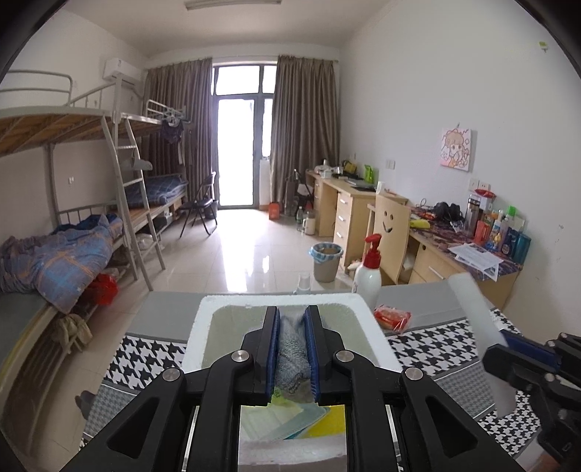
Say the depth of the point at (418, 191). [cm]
About 170 cm from the camera.
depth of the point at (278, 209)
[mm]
The point at (278, 209) sits about 3458 mm away.
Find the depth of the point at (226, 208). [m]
3.90 m or so.
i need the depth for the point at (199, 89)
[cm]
Somewhere near 293 cm.
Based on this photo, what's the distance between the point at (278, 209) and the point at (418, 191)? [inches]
About 86 in, straight-line.
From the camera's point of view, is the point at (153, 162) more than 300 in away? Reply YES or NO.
NO
